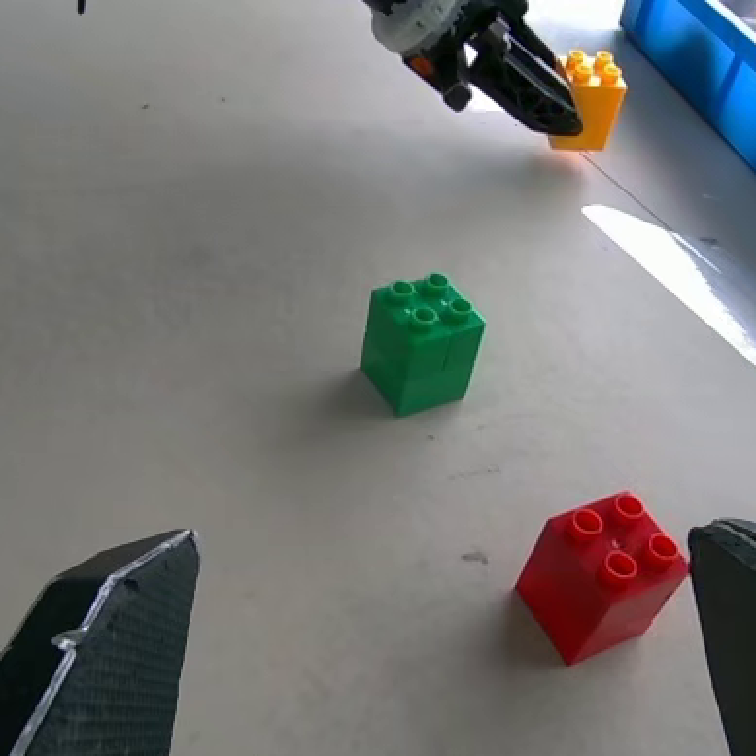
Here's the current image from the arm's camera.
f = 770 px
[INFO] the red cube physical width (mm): 44
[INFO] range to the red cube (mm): 202
